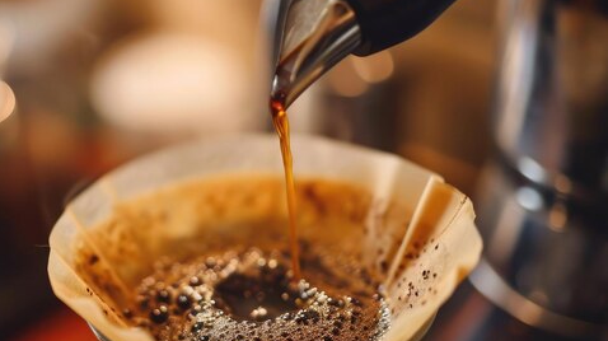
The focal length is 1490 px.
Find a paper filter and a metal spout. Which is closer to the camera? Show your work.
Paper filter: at (255, 196), depth ≈ 47.3 cm
Metal spout: at (312, 42), depth ≈ 40.1 cm
Depths: 40.1 < 47.3
Answer: metal spout
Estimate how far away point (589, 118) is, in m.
0.572
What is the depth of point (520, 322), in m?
0.604
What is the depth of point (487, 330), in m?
0.613
